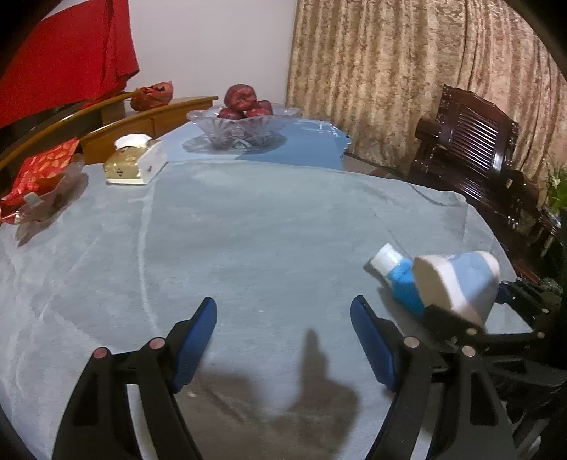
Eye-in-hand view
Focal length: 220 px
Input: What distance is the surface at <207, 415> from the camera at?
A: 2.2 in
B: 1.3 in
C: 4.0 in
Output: C: 4.0 in
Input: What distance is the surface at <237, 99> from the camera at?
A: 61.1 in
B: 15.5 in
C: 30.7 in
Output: B: 15.5 in
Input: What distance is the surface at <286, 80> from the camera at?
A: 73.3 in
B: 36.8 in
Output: A: 73.3 in
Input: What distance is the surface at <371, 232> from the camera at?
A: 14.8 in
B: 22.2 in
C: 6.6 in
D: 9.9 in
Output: D: 9.9 in
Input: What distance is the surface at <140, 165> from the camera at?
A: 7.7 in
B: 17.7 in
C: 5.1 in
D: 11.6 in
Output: D: 11.6 in
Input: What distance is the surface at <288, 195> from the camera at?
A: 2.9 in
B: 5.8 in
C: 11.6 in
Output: C: 11.6 in
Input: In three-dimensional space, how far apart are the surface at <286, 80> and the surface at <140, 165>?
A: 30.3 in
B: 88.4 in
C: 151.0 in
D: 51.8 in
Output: B: 88.4 in
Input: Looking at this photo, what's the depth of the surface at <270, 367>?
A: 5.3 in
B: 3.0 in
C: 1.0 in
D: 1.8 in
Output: A: 5.3 in
